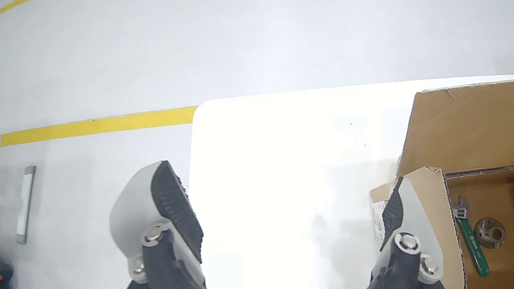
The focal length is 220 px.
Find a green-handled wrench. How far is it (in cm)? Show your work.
Pixel: (463, 216)
Edge pixels: (458, 203), (483, 276)
Size in pixels = sqrt((483 - 458)^2 + (276 - 203)^2) = 77 px
True size ≈ 13.7 cm
Distance from the camera = focal length * true size / size in pixels = 220 * 13.7 / 77 = 39.1 cm
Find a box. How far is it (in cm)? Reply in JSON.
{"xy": [510, 147], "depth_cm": 24.9}
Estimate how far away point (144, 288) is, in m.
0.08
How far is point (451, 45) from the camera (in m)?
1.15
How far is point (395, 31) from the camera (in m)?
1.20
